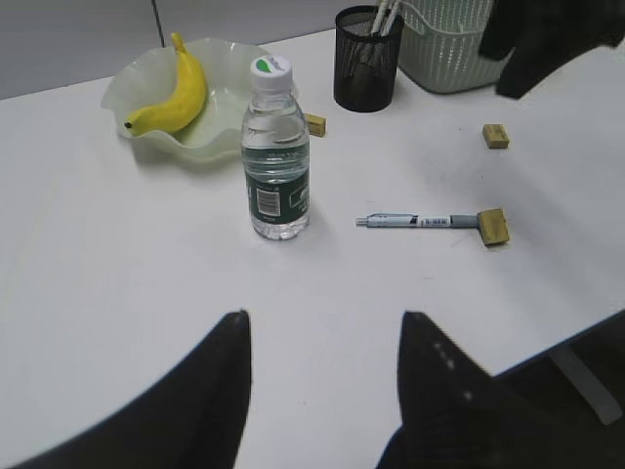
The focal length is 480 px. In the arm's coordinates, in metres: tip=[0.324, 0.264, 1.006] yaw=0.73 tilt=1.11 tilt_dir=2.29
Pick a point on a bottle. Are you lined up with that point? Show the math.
Bottle: pixel (274, 146)
Spot straight below the gripper: below the image
Error right in the image ≈ -0.031 m
Error up in the image ≈ 0.244 m
Image right, in the arm's axes = (cos(yaw), sin(yaw)) = (cos(0.73), sin(0.73)) = (0.745, 0.667)
Image up, in the arm's axes = (-sin(yaw), cos(yaw)) = (-0.667, 0.745)
Move = error right · image right + error up · image up = -0.031 · (0.745, 0.667) + 0.244 · (-0.667, 0.745) = (-0.186, 0.161) m
Target = tip + move = (0.324, 0.264) + (-0.186, 0.161) = (0.138, 0.425) m
Distance to move = √((-0.186)² + 0.161²) = 0.246 m
Lined up (within 0.02 m)? 0.246 ≥ 0.02, so no
